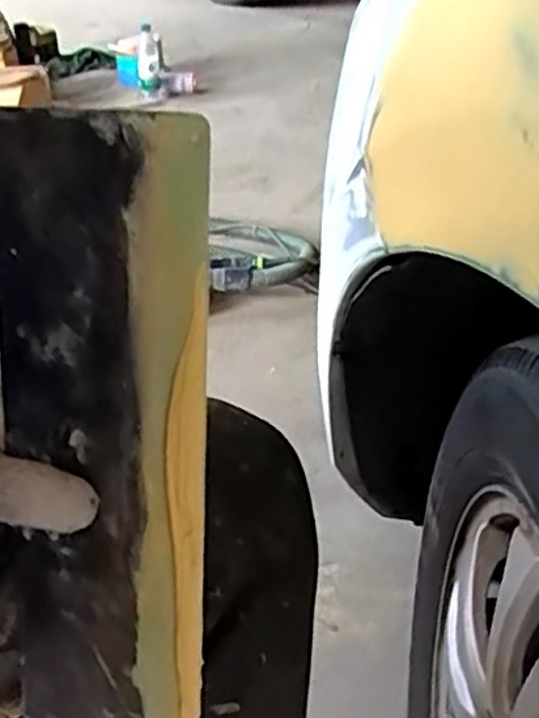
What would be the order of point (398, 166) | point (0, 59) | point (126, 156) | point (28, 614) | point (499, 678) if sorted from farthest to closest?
1. point (0, 59)
2. point (398, 166)
3. point (499, 678)
4. point (28, 614)
5. point (126, 156)

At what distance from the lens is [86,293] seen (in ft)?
0.966

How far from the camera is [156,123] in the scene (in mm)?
271

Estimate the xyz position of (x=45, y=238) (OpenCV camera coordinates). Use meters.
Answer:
(-0.084, -0.045, 0.294)

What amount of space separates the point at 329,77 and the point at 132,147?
2537mm

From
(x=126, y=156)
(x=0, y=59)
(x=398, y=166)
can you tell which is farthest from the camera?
(x=0, y=59)

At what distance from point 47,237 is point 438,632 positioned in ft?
1.560

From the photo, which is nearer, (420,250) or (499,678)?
(420,250)

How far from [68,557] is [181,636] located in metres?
0.059

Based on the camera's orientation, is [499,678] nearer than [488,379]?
Yes

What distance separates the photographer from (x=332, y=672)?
2.753 feet

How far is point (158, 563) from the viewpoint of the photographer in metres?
0.316

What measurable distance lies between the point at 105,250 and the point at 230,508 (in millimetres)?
122

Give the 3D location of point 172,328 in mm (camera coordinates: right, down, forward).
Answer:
(-36, -11, 288)

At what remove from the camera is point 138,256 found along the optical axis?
28.5cm

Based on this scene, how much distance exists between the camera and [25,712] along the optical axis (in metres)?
0.360

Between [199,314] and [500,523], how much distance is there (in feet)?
1.004

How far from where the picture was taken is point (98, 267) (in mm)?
290

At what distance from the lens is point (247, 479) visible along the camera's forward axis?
1.141 feet

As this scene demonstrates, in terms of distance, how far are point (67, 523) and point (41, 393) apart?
54 millimetres

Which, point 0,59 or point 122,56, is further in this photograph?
point 122,56

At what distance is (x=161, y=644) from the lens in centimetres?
32.7

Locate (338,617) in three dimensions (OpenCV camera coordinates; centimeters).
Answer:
(7.9, 30.0, 89.1)
